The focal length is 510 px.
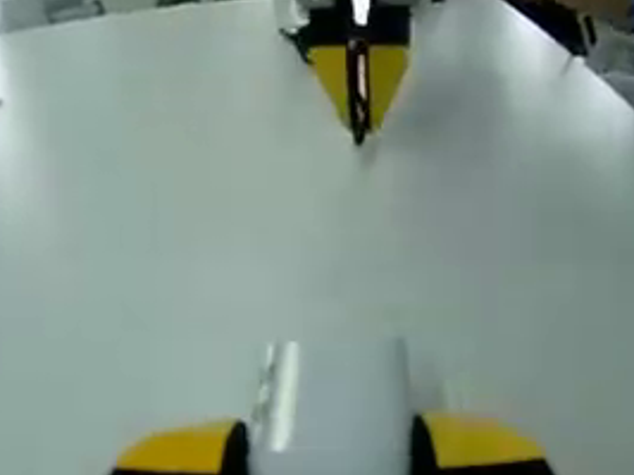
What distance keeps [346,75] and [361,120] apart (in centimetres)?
2.8

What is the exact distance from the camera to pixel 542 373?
0.145m

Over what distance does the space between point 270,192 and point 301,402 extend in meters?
0.157

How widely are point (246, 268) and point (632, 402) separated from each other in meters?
0.151

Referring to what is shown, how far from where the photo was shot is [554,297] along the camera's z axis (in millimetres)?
172

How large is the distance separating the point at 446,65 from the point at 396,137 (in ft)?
0.518

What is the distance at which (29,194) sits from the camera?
0.883 feet

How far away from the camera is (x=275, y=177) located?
0.859 feet

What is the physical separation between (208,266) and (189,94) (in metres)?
0.230

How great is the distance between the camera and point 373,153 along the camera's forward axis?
27.6 centimetres

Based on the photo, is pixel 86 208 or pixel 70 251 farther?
pixel 86 208

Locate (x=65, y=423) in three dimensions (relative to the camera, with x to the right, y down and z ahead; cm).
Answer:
(-8.0, 6.2, 14.0)

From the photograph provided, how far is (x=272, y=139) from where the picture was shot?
30.2 cm

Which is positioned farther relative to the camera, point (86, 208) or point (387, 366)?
point (86, 208)

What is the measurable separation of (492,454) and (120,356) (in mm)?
129

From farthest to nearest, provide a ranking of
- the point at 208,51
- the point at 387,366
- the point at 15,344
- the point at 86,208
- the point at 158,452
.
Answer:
the point at 208,51, the point at 86,208, the point at 15,344, the point at 387,366, the point at 158,452

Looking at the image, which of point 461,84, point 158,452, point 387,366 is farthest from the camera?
point 461,84

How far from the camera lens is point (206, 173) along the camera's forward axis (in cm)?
27.2

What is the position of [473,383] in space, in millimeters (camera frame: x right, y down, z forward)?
(48, 46, 146)

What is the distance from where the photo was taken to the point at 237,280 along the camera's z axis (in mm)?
196

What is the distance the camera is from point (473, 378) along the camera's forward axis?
148mm

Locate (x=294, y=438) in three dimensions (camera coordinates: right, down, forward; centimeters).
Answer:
(-0.5, 4.0, 9.6)

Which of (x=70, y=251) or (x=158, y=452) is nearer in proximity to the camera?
(x=158, y=452)
